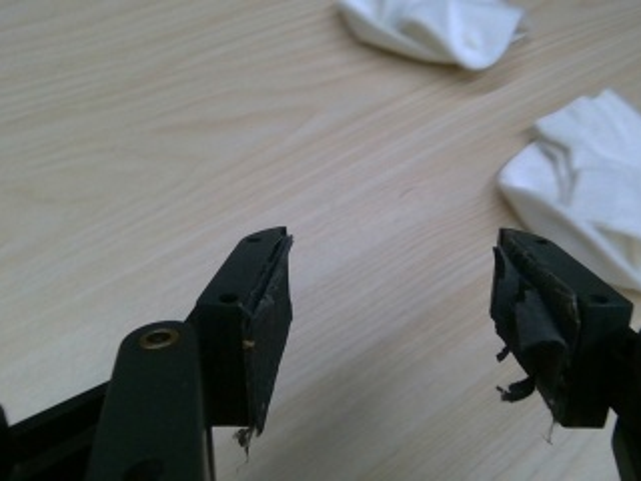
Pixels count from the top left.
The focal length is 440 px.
Checking: how far is the spot at pixel [321, 105] from the spot at pixel [401, 391] in inches? Number only. 5.1
In this image, which is closer: the spot at pixel [197, 149] or the spot at pixel [545, 443]? spot at pixel [545, 443]
Can you estimate how far the spot at pixel [197, 149] is from the spot at pixel [621, 219] in inches? Number only. 6.7
how about the spot at pixel [621, 219], is it farther than 9 inches from the camera No
